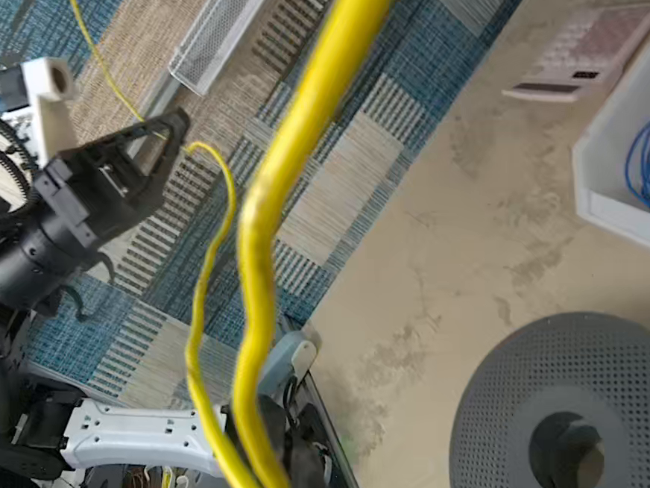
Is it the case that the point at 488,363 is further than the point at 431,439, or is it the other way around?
the point at 431,439

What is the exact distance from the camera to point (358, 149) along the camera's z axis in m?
0.88

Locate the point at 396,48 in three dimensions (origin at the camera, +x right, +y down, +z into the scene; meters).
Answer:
(0.118, -0.309, 0.833)

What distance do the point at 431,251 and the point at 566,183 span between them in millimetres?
191

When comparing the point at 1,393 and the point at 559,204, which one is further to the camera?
the point at 559,204

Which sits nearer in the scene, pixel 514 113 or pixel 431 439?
pixel 431 439

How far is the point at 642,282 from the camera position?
1.505ft

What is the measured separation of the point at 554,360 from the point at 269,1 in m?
0.61

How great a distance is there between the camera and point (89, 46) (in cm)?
69.2

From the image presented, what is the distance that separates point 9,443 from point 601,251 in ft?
2.08

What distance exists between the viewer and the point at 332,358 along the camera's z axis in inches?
30.34

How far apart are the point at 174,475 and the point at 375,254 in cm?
54.3

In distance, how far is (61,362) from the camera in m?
0.85

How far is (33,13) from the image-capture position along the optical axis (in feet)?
2.15

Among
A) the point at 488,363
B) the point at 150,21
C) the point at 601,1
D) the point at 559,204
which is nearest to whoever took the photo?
the point at 488,363

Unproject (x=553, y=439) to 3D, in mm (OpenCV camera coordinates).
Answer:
(174, 138, 417)

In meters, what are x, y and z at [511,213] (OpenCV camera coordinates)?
(0.218, -0.037, 0.614)

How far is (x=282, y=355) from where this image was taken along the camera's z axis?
0.79 metres

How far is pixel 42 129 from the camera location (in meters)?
0.36

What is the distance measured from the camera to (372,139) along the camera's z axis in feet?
2.88

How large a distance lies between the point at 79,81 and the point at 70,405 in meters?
0.42

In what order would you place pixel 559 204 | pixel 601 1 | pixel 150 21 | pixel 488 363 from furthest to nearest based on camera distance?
pixel 150 21, pixel 601 1, pixel 559 204, pixel 488 363

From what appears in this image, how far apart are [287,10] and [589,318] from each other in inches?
23.22
